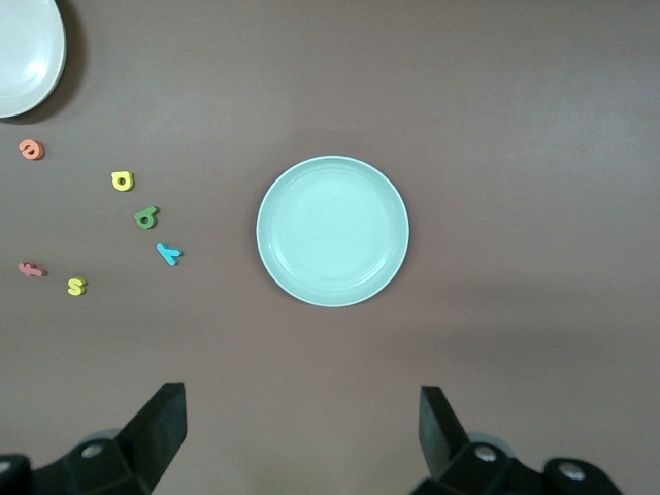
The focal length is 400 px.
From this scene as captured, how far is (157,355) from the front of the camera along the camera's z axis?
58.0cm

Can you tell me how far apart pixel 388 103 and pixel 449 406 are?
453 millimetres

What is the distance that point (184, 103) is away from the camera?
0.521 m

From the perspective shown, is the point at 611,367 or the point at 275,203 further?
the point at 611,367

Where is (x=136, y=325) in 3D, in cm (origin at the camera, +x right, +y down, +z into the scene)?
(-28.3, 11.0, 57.3)

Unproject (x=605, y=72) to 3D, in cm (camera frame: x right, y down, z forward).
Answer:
(34.5, -22.3, 49.9)

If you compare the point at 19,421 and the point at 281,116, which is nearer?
the point at 281,116

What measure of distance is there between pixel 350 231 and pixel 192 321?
260 mm

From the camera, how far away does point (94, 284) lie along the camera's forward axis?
56.5 centimetres

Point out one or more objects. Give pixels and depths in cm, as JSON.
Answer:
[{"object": "green plate", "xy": [332, 231], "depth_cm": 53.8}, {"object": "cream-white plate", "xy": [21, 51], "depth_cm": 50.7}]

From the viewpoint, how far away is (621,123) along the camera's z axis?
50.8cm

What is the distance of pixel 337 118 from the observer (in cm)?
51.8

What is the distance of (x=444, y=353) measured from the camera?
0.565 m

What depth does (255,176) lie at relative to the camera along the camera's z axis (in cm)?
53.4

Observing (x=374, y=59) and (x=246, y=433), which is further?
(x=246, y=433)

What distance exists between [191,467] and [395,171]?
1.763ft

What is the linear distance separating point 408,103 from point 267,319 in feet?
1.142

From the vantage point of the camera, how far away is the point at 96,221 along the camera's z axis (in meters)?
0.550
